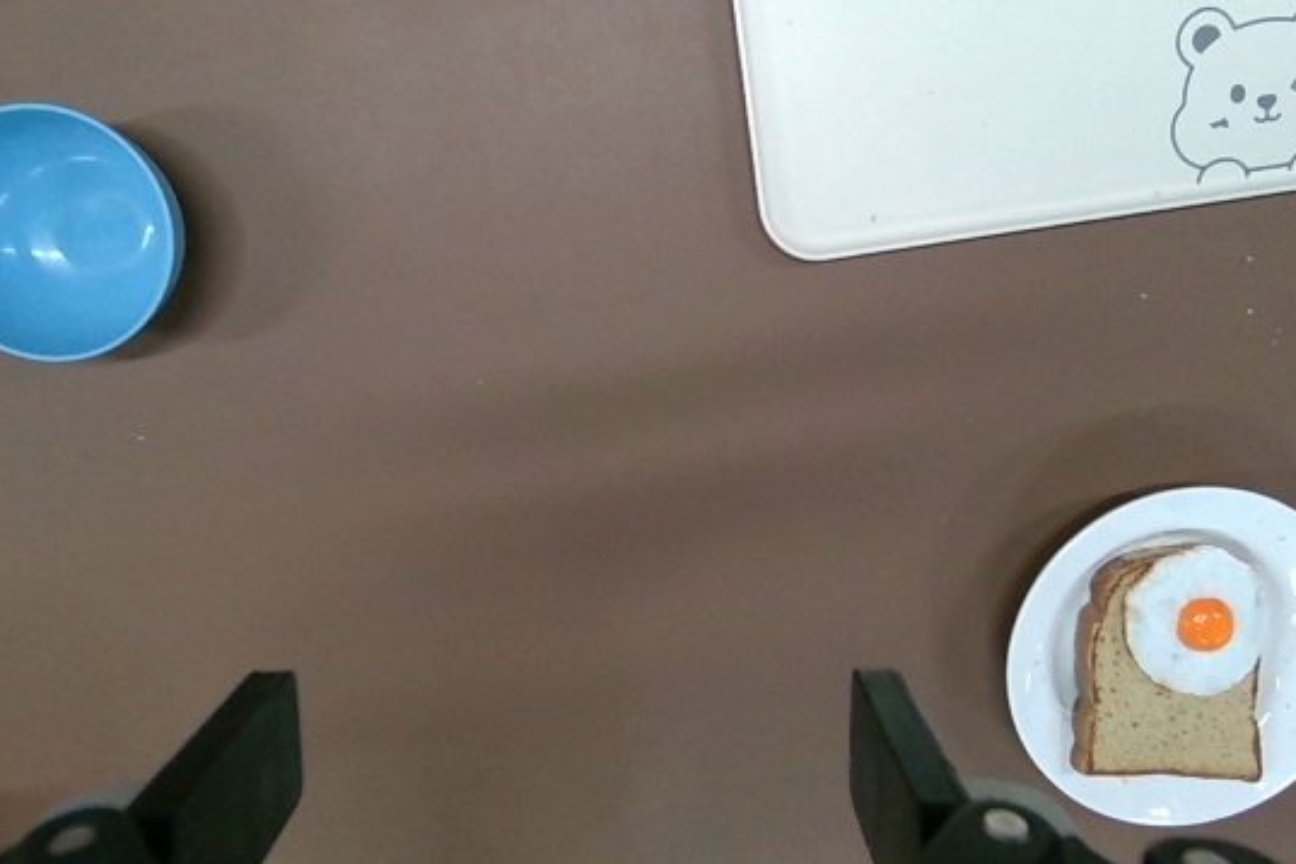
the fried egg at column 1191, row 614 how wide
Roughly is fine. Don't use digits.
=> eight centimetres
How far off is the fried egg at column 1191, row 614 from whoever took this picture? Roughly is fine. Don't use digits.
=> fifty-six centimetres
